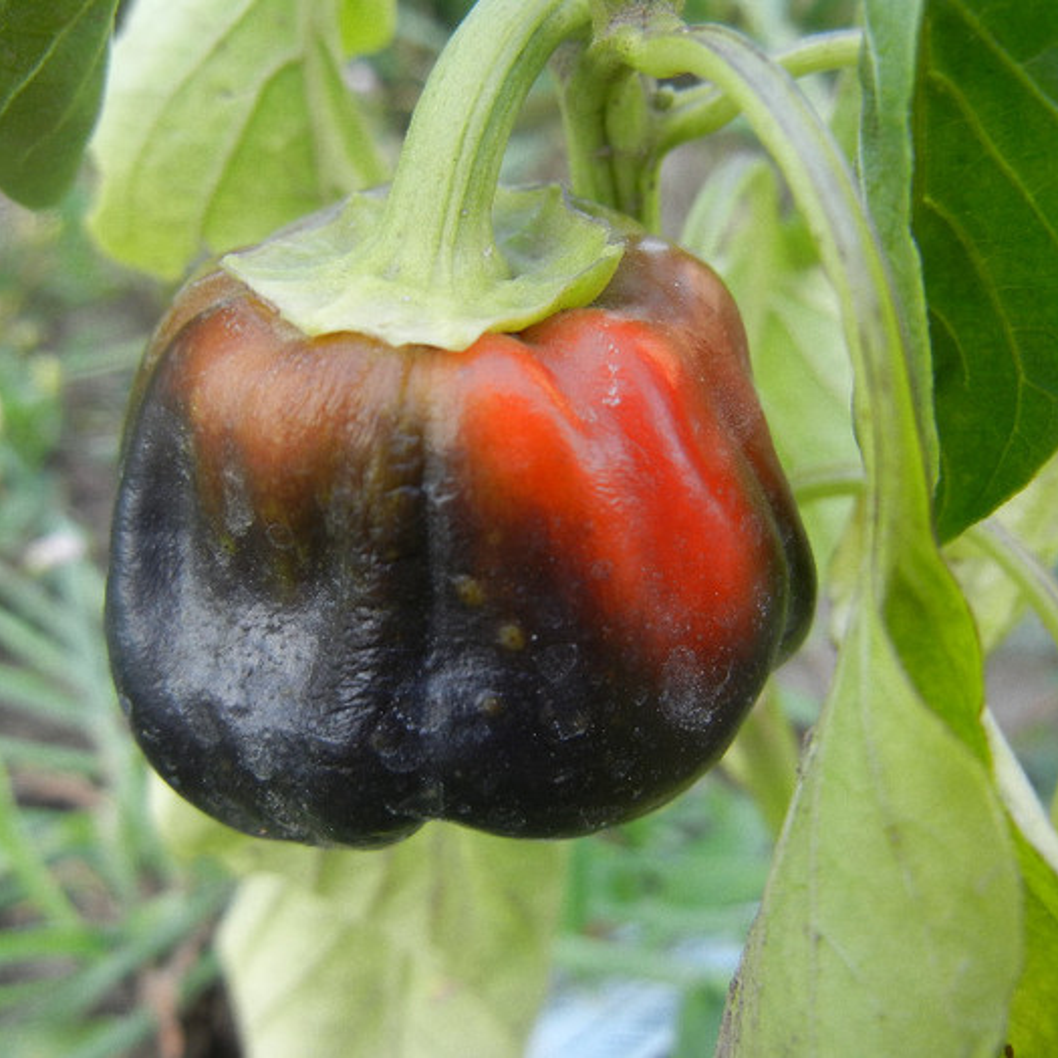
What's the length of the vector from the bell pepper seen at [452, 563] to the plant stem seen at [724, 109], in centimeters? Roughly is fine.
approximately 7 centimeters
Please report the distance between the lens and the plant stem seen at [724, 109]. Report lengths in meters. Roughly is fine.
approximately 0.23 meters
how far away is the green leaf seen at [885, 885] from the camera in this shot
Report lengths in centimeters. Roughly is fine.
approximately 19 centimeters
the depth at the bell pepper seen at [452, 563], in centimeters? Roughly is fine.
approximately 20 centimeters
